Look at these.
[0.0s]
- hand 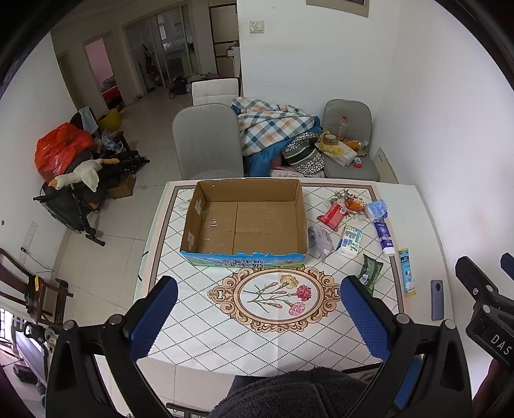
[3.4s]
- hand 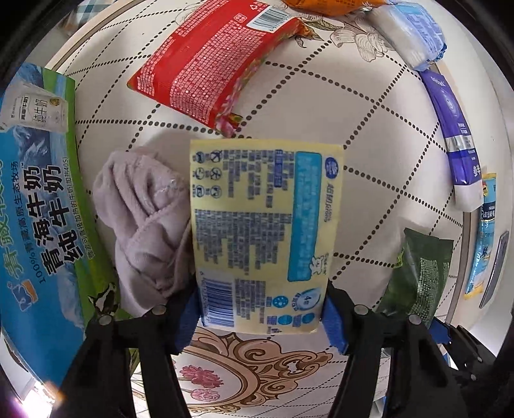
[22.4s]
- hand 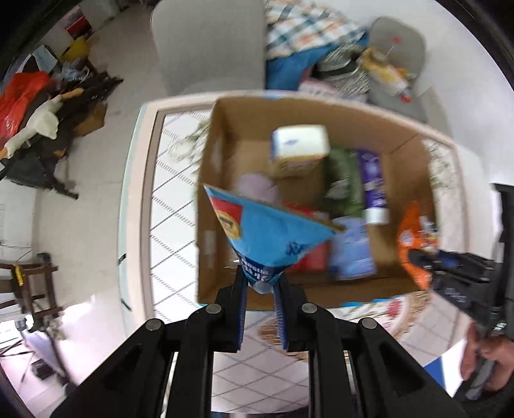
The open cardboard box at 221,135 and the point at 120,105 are 151.4 cm apart.
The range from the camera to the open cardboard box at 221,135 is 26.3 cm.
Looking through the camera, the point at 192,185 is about 30.6 cm away.
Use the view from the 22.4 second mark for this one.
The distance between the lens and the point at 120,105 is 106.1 cm.
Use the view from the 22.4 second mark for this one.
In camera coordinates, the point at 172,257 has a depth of 29.3 cm.
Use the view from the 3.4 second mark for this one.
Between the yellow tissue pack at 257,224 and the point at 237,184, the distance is 1.8 cm.
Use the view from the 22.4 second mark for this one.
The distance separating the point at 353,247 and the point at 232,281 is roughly 18.4 cm.
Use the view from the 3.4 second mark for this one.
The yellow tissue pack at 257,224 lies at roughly 7.9 cm from the camera.
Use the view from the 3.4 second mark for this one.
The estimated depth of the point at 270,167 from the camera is 7.3 cm.
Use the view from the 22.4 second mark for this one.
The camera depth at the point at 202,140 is 31.5 cm.
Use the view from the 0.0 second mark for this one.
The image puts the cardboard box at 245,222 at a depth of 63.5 cm.
